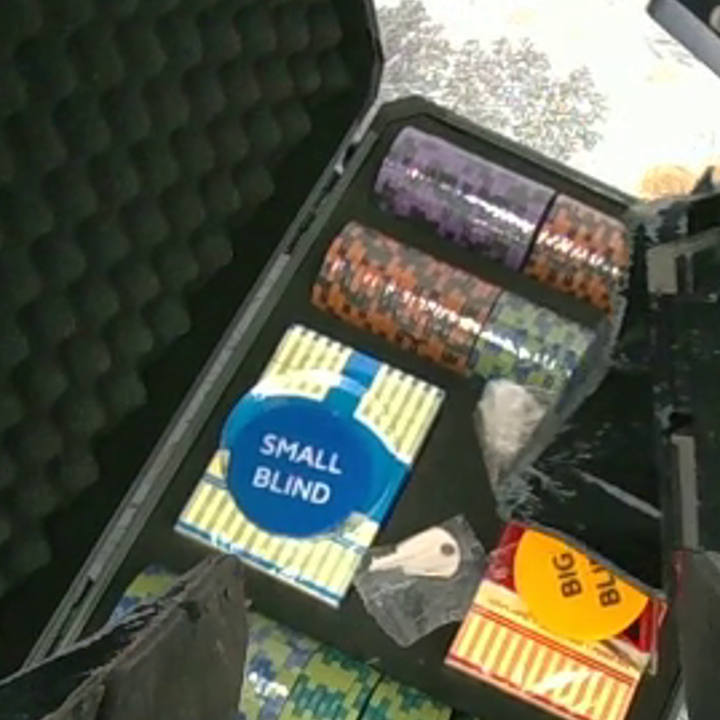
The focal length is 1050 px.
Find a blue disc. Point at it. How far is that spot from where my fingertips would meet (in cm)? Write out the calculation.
Where the fingertips would meet: pixel (459, 589), depth: about 14.9 cm
Blue disc: pixel (301, 453), depth: about 36.9 cm
Ahead = object depth - fingertip depth = 36.9 - 14.9 = 22.0 cm
Right of the fingertips: about -5.9 cm
Down from the fingertips: about -1.8 cm
Straight-line distance = sqrt(ahead^2 + right^2 + down^2) = sqrt(22.0^2 + (-5.9)^2 + (-1.8)^2) = 22.8 cm
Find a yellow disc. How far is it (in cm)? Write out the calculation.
Position in the image: (579, 600)
Opposite edges: (516, 562), (626, 628)
Size in pixels = sqrt((626 - 516)^2 + (628 - 562)^2) = 128 px
Actual size: about 4.4 cm
Depth = focal length * actual size / size in pixels = 1050 * 4.4 / 128 = 36.1 cm
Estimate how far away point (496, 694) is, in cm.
36.8
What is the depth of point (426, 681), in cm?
36.9
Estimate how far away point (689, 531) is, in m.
0.24
